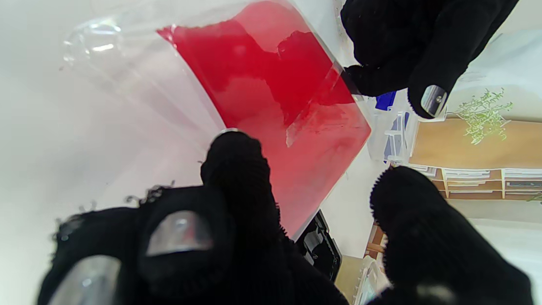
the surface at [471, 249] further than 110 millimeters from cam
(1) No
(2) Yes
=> 1
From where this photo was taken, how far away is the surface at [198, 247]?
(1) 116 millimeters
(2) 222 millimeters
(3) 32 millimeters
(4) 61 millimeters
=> 4
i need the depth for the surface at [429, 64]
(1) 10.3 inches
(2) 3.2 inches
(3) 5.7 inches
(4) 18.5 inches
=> 3
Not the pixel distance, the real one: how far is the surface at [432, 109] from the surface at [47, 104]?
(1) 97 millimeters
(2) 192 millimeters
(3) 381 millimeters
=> 2
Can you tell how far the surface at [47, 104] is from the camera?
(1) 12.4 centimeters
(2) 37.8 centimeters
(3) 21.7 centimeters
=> 1
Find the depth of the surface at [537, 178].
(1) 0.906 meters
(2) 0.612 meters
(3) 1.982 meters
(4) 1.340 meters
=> 2
